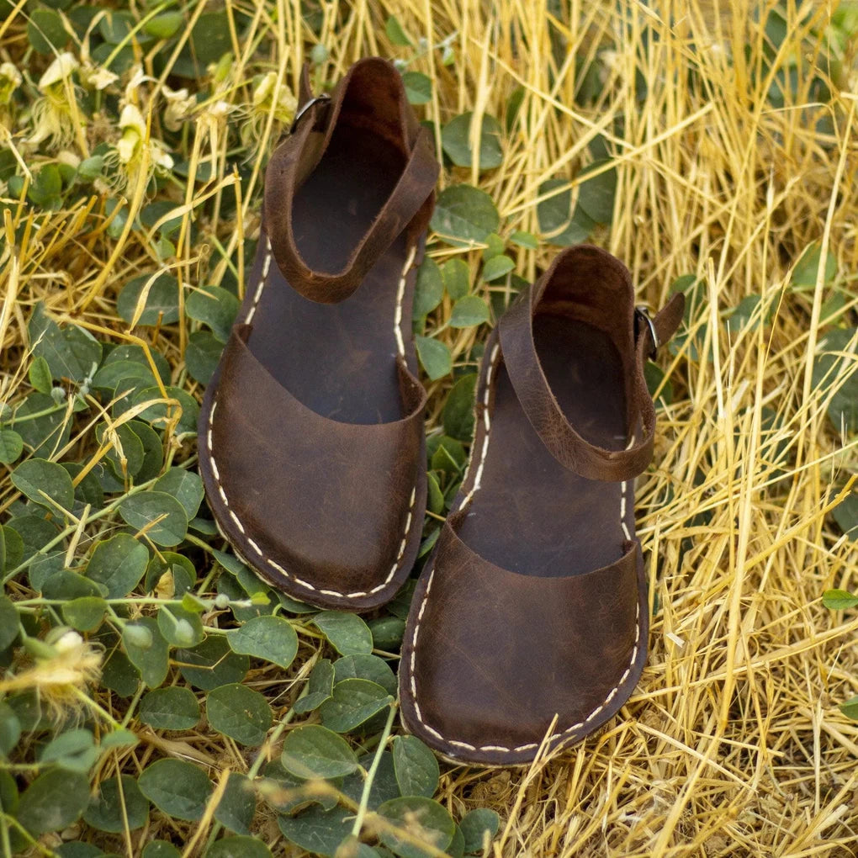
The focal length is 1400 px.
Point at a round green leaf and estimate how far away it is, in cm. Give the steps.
Location: (316, 754)
Edge pixels: (283, 746), (357, 761)
Size in pixels = √((357 - 283)² + (761 - 746)²) = 76 px
True size ≈ 3.0 cm
Distance = focal length · true size / size in pixels = 1400 · 3.0 / 76 = 55.3 cm
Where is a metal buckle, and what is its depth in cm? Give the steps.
Location: (652, 329)
Edge pixels: (640, 307), (654, 358)
Size in pixels = √((654 - 640)² + (358 - 307)²) = 53 px
True size ≈ 2.4 cm
Distance = focal length · true size / size in pixels = 1400 · 2.4 / 53 = 63.4 cm
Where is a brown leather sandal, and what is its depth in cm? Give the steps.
Location: (328, 357)
Edge pixels: (306, 598), (362, 61)
Size in pixels = √((362 - 306)² + (598 - 61)²) = 540 px
True size ≈ 24.2 cm
Distance = focal length · true size / size in pixels = 1400 · 24.2 / 540 = 62.7 cm
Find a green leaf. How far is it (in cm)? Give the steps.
Location: (63, 347)
Edge pixels: (31, 316), (89, 373)
Size in pixels = √((89 - 31)² + (373 - 316)²) = 81 px
True size ≈ 3.7 cm
Distance = focal length · true size / size in pixels = 1400 · 3.7 / 81 = 64.0 cm
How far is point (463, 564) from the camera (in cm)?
60.2
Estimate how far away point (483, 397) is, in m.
0.660
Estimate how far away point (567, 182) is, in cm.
71.2
